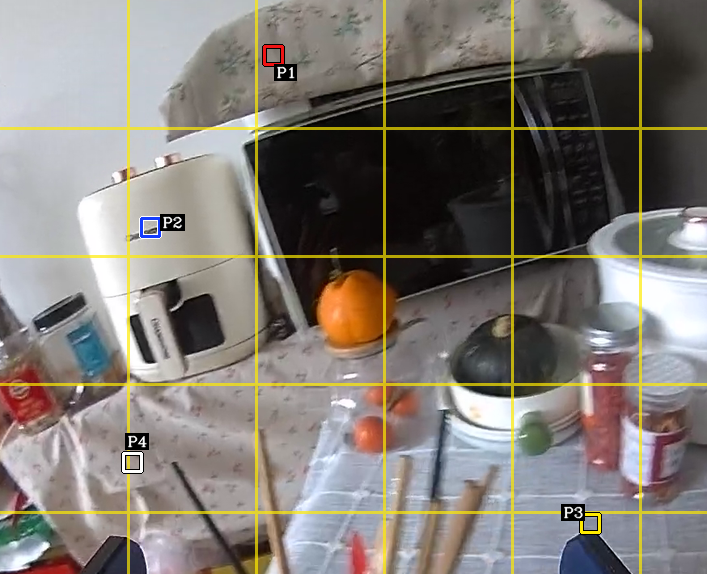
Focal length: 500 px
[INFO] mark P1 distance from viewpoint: 500 mm.
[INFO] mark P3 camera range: 344 mm.
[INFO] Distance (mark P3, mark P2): 590 mm.
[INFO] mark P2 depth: 603 mm.
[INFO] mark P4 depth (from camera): 633 mm.
